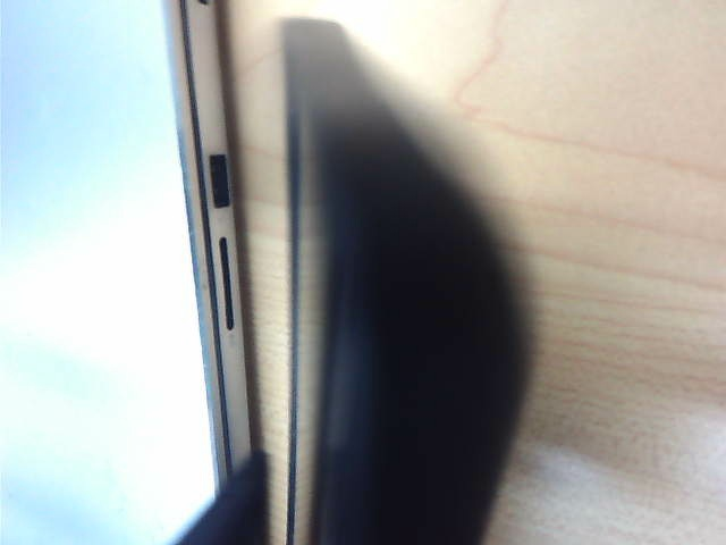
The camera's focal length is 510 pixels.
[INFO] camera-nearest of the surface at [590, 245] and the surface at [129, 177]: the surface at [590, 245]
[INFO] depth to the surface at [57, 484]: 20.1 cm
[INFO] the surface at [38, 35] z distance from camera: 14.6 cm
